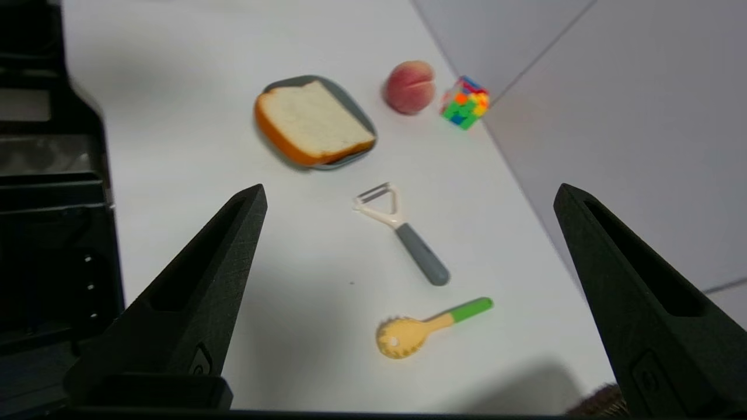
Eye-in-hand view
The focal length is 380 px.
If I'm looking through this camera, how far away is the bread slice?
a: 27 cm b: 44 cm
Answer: b
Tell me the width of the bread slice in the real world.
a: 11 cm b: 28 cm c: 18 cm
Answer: a
